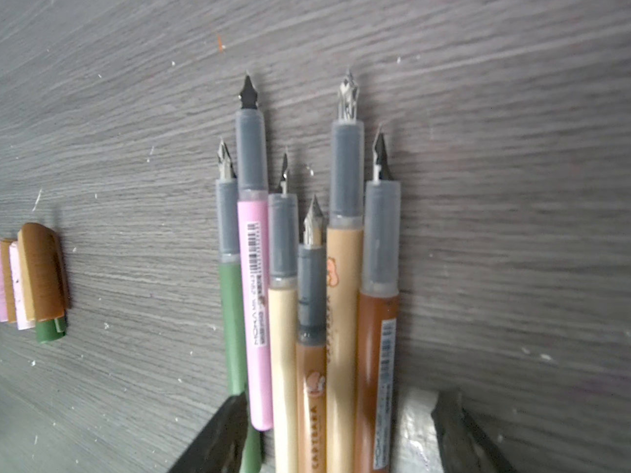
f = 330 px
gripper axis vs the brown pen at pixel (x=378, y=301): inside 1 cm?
no
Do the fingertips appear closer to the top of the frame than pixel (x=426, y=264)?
no
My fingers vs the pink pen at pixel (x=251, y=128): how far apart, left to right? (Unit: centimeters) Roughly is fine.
3 cm to the left
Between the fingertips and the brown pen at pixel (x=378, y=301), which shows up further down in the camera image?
the fingertips
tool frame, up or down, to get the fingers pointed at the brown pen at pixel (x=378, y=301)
up
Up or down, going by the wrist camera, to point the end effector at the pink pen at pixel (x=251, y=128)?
up
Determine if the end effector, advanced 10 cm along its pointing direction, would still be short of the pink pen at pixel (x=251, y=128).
no
